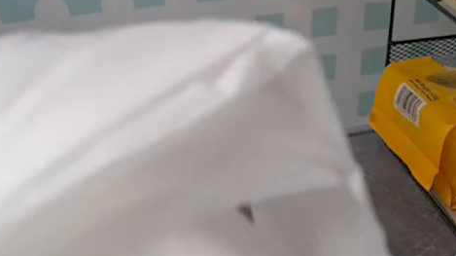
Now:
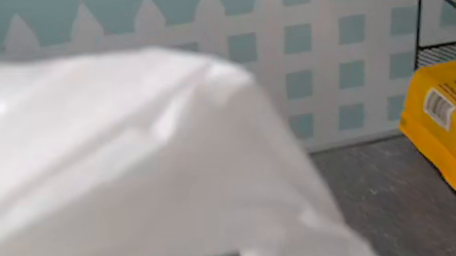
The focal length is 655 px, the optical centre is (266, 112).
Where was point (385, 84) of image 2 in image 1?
[356, 79]
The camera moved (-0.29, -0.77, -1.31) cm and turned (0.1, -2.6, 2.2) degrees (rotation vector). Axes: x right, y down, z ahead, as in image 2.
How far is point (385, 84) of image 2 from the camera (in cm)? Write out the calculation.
Match in image 1: (356, 79)
Lens distortion: small
Without the rotation = (356, 79) rotated by (-0.1, 2.6, -2.2) degrees = (385, 76)
Shift in y = 76 - 84 = -8 px, too small to triangulate
Depth by eye ~ 74.0 cm
